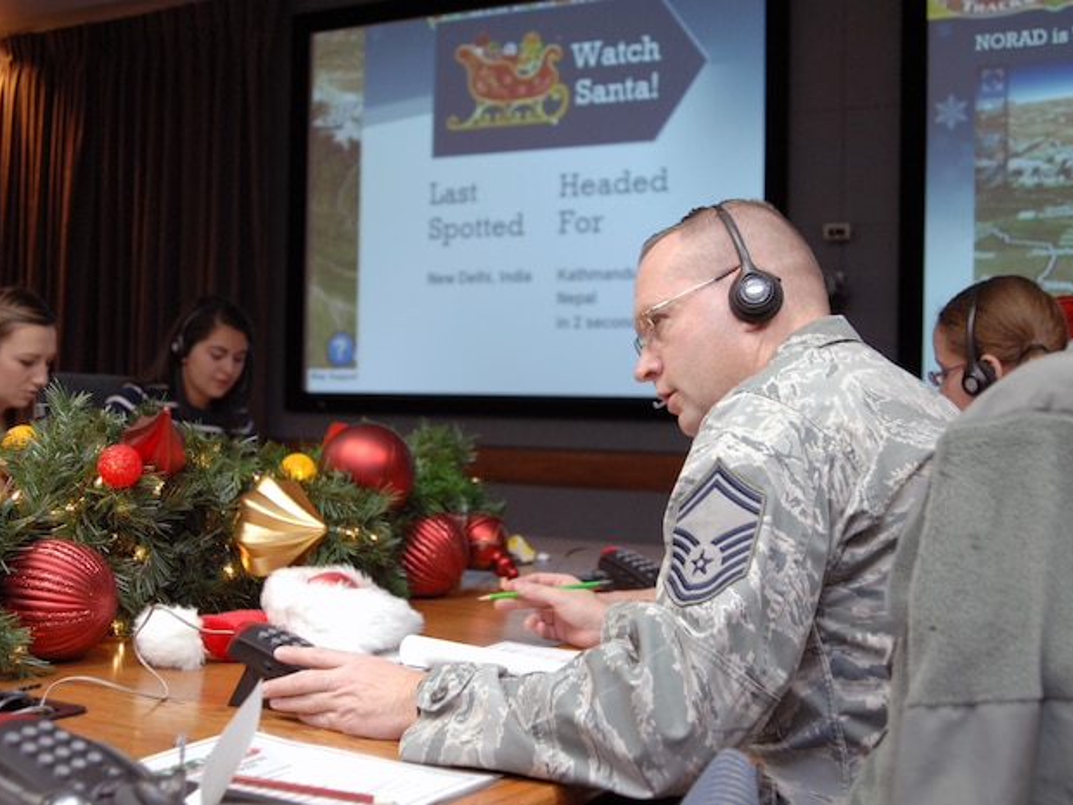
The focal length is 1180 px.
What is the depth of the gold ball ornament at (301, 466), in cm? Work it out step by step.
Edges: (279, 466), (317, 466)
Real span ≈ 5.9 cm
Span in the image = 317 - 279 = 38 px
Depth = focal length * real span / span in the image = 1180 * 5.9 / 38 = 183.2 cm
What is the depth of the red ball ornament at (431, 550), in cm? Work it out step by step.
Edges: (436, 513), (436, 597)
Real span ≈ 13.9 cm
Span in the image = 597 - 513 = 84 px
Depth = focal length * real span / span in the image = 1180 * 13.9 / 84 = 195.3 cm
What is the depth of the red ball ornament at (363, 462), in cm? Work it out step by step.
Edges: (326, 439), (413, 485)
Real span ≈ 16.0 cm
Span in the image = sqrt((413 - 326)^2 + (485 - 439)^2) = 98 px
Depth = focal length * real span / span in the image = 1180 * 16.0 / 98 = 192.7 cm
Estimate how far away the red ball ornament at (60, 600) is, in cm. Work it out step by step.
Edges: (60, 539), (60, 661)
Real span ≈ 14.2 cm
Span in the image = 661 - 539 = 122 px
Depth = focal length * real span / span in the image = 1180 * 14.2 / 122 = 137.3 cm
